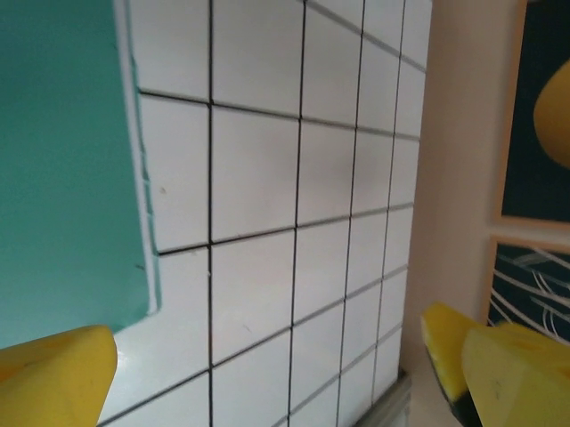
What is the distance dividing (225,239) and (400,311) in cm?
40.6

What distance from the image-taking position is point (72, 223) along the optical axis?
18.4 cm

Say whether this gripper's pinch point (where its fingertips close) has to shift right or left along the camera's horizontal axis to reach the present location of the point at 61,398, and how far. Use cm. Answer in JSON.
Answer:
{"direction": "left", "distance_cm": 4.8}

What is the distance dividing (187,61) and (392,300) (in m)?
0.450

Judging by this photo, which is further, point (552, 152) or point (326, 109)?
point (552, 152)

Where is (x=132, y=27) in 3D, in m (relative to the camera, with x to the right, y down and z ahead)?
(-0.085, -0.106, 0.196)

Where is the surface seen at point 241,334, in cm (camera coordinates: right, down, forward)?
(-3.5, 10.1, 29.7)

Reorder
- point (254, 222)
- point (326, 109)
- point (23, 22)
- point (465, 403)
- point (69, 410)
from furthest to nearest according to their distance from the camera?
point (326, 109)
point (254, 222)
point (465, 403)
point (23, 22)
point (69, 410)

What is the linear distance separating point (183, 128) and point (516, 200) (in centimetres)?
51.2

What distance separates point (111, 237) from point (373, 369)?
45.0cm

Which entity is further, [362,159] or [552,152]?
[552,152]

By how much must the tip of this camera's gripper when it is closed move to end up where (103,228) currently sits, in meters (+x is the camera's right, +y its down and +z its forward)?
(-0.102, -0.027, 0.103)

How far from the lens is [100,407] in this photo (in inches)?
3.45

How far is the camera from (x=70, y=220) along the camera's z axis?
0.183m

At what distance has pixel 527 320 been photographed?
53.4 centimetres

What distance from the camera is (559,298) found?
50.7 centimetres

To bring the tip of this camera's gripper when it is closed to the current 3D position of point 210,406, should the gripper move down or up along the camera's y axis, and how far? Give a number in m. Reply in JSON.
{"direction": "down", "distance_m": 0.121}

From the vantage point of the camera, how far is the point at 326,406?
425mm

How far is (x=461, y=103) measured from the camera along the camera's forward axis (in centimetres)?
55.4

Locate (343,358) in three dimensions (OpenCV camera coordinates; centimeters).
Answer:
(7.6, 18.1, 44.3)

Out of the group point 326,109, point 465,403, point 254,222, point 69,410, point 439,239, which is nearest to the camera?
point 69,410

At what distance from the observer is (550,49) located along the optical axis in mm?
482

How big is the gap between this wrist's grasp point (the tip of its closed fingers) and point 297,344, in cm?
28.7

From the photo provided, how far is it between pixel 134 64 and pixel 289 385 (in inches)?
12.63

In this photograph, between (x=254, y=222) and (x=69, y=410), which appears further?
(x=254, y=222)

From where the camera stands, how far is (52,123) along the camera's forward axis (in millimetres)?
171

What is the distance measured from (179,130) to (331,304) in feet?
0.871
